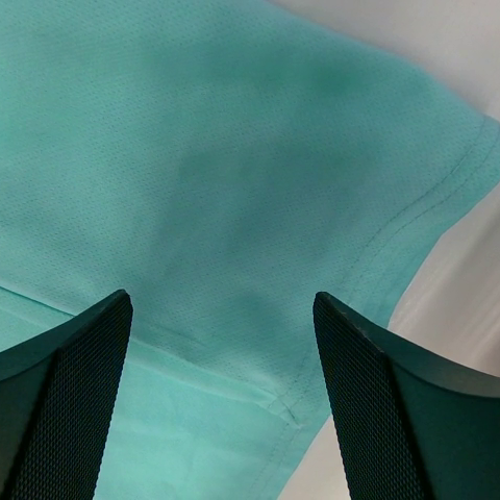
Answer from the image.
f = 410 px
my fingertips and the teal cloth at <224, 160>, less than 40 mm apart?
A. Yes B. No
B
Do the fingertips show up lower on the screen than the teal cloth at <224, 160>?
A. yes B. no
A
